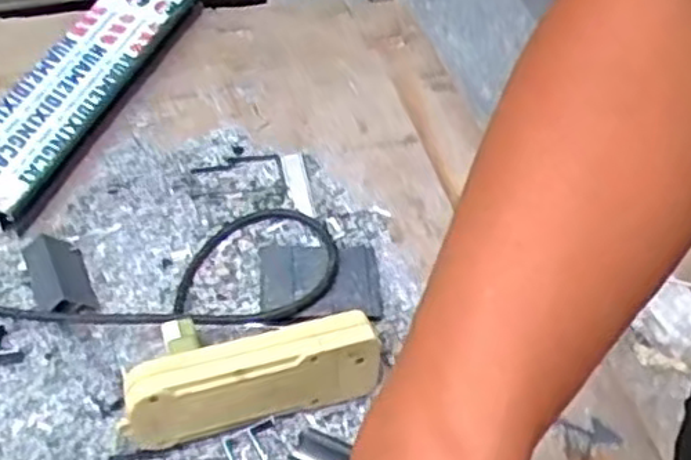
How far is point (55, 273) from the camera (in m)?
0.59
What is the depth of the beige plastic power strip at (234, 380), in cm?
54.8
